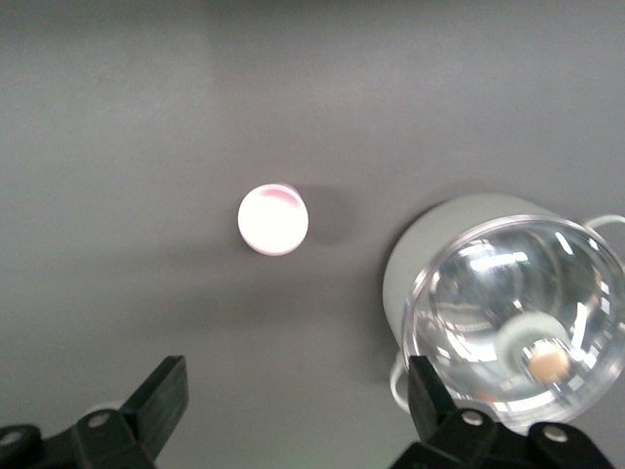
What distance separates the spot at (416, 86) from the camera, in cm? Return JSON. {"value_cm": 45.7}
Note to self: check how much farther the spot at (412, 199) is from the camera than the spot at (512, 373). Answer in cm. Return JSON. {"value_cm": 13.3}
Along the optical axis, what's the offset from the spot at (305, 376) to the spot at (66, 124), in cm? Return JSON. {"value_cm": -9.0}
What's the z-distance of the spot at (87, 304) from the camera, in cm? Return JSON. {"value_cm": 53.4}
